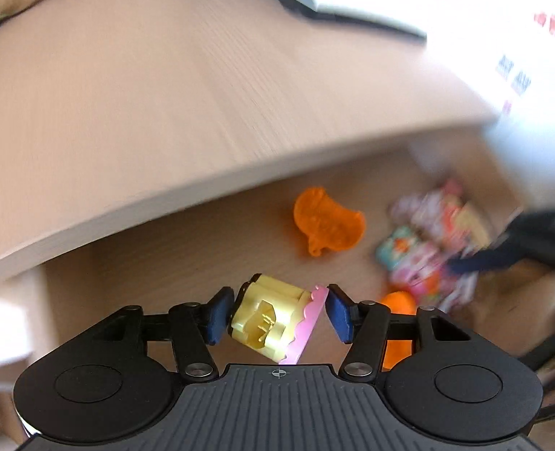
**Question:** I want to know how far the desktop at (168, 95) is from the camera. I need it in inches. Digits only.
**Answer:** 4.1

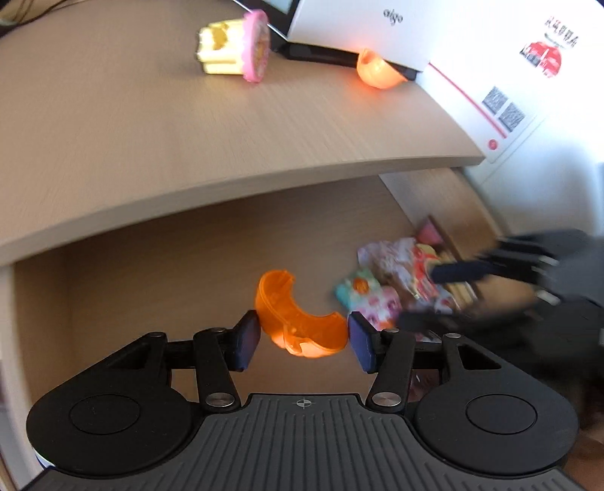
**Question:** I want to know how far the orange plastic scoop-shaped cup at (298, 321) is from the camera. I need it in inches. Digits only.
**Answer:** 5.1

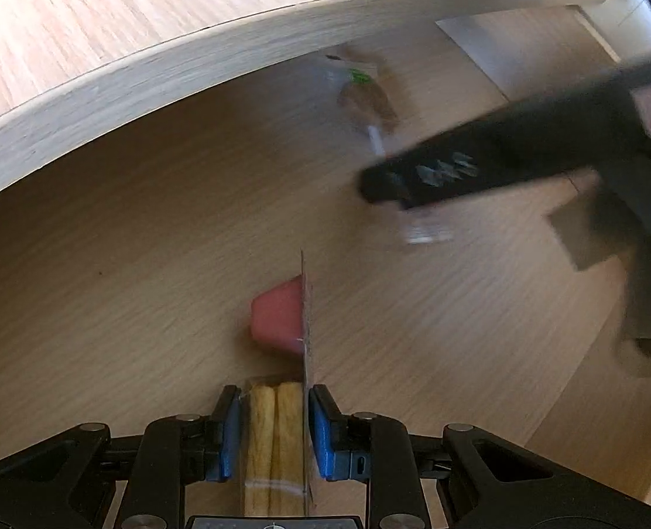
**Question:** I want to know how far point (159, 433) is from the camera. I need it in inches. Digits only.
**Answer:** 3.4

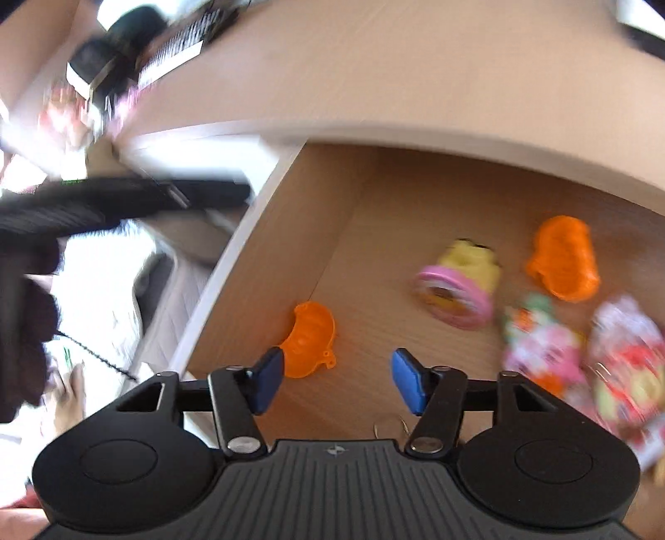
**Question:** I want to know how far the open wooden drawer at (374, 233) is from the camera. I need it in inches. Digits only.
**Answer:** 10.1

